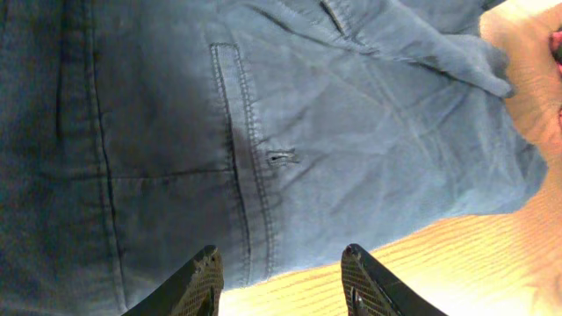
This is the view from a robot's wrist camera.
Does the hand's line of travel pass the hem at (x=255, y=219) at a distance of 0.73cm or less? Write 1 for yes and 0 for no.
0
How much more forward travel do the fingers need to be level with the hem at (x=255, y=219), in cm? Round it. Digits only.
4
